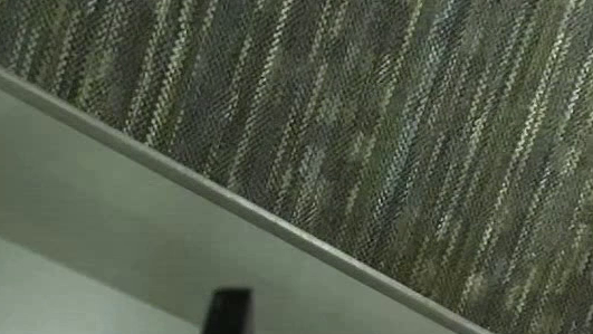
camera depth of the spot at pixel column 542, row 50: 47.2 inches.
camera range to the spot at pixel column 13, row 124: 43.0 inches.
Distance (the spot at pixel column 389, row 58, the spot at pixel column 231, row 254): 13.9 inches.
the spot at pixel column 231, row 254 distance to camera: 45.8 inches.
